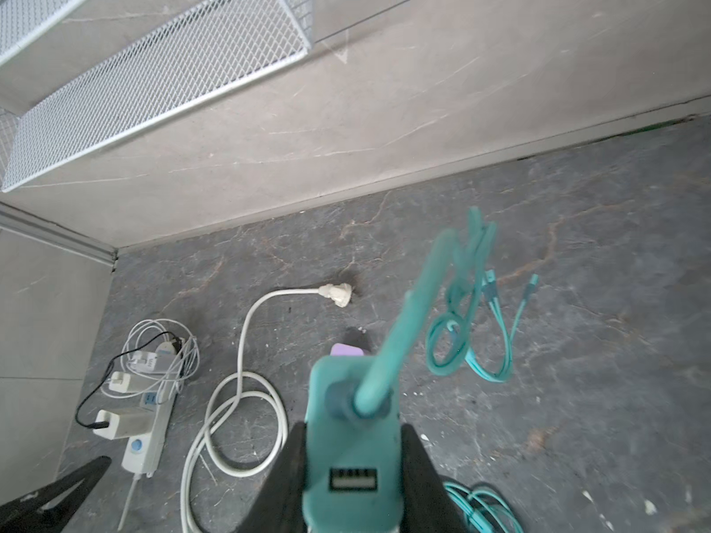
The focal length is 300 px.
what depth is the point at (383, 365) at

Maybe 7.9 cm.

Tell me the distance from the viewpoint to the point at (34, 187).

Estimated at 54.9 cm.

Find the depth of the point at (382, 309).

Depth: 43.4 cm.

Need the farther of the point at (182, 474) and the point at (673, 186) from the camera.

The point at (182, 474) is the more distant one.

Is the point at (657, 220) more than 60 cm from where the picture was taken?

No

